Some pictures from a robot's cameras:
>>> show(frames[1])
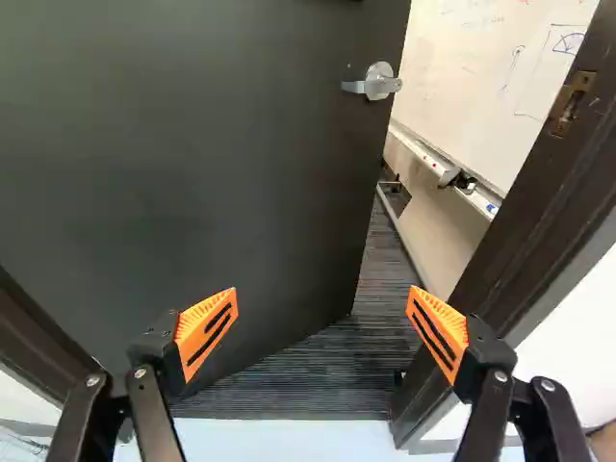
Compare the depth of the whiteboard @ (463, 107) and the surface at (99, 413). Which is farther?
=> whiteboard @ (463, 107)
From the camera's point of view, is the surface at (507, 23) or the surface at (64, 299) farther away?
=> surface at (507, 23)
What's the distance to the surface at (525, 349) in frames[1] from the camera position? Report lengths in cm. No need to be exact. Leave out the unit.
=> 39
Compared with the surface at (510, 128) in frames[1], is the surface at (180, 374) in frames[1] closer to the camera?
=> Yes
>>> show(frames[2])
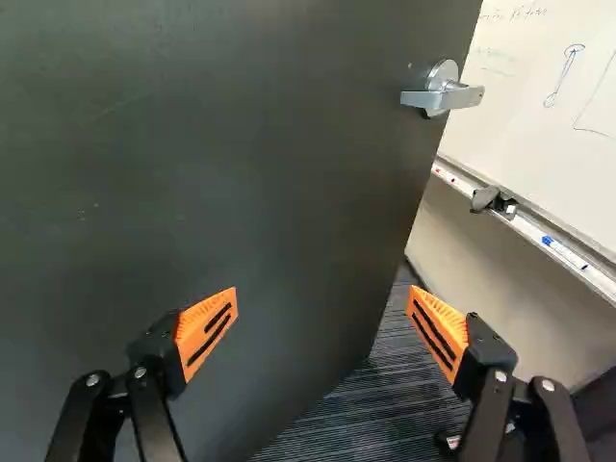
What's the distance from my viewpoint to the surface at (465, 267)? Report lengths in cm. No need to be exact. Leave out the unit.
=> 109
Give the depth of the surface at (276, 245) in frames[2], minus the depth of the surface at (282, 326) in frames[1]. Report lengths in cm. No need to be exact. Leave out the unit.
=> -59
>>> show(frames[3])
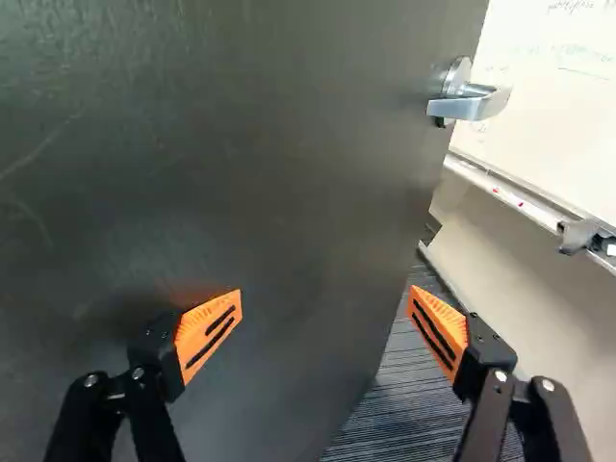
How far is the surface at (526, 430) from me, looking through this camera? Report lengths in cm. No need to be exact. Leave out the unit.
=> 10
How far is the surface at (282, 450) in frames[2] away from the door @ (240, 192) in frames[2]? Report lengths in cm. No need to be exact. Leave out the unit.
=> 90
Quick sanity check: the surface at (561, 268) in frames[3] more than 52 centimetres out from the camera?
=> Yes
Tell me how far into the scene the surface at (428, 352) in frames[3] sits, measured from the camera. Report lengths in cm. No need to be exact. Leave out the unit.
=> 102
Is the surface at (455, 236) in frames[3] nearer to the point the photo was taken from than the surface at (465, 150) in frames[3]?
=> No
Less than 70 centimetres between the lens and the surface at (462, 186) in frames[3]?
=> No
